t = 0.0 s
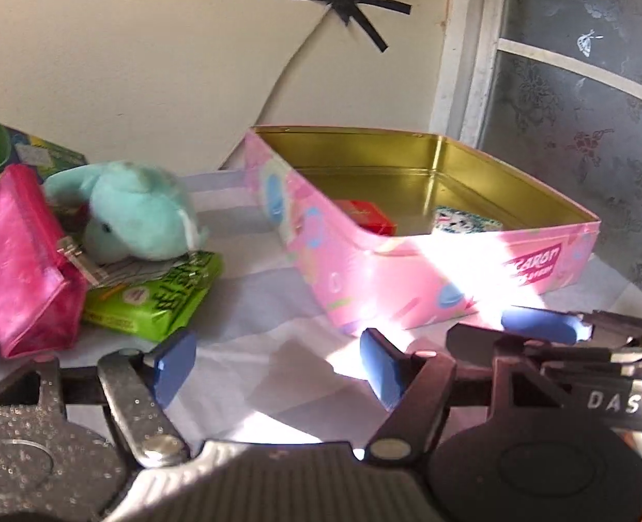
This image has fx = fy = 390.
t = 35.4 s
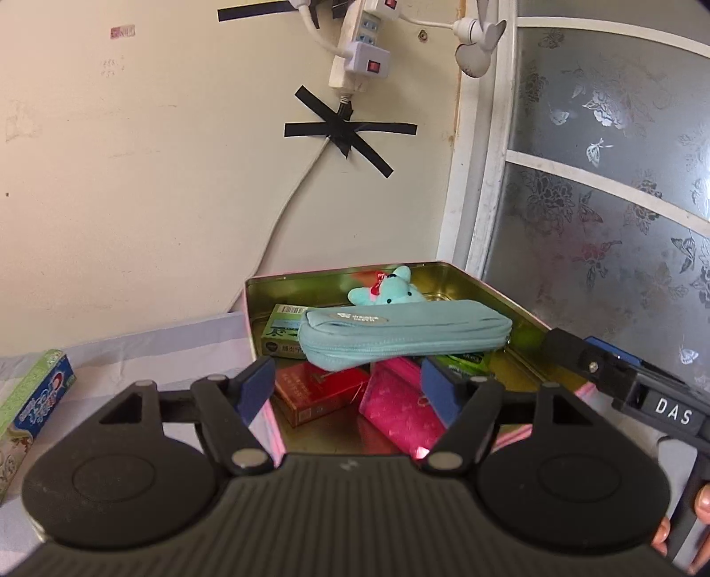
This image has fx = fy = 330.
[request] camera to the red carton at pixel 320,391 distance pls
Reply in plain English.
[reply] Roughly 0.284 m from the viewpoint.
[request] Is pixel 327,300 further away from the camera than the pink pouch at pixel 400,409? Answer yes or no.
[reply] Yes
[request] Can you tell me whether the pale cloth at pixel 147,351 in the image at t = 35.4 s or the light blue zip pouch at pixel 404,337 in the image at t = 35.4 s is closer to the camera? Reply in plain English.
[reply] I'd say the light blue zip pouch.
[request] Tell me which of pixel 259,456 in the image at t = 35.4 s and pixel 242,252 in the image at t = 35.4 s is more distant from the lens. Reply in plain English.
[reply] Probably pixel 242,252 in the image at t = 35.4 s.
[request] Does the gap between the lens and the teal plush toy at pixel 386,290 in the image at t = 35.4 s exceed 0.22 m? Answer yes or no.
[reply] Yes
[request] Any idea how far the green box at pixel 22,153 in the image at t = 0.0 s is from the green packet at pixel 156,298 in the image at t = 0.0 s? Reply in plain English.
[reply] It comes to 0.159 m.
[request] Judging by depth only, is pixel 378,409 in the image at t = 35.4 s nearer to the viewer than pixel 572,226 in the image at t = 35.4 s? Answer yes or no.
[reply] Yes
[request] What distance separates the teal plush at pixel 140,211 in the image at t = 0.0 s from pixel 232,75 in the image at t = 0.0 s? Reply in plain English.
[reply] roughly 0.312 m
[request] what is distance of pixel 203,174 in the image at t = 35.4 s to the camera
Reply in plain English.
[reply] Estimated at 0.355 m.
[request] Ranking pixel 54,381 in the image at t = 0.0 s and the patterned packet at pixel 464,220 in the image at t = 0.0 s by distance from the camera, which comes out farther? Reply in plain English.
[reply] The patterned packet at pixel 464,220 in the image at t = 0.0 s, I'd say.
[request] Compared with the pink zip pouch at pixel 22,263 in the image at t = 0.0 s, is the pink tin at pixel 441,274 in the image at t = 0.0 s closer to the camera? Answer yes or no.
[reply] No
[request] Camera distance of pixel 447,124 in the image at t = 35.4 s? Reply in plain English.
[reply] It's 0.526 m away.
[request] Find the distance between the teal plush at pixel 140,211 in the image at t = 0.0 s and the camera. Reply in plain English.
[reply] Close to 0.194 m.
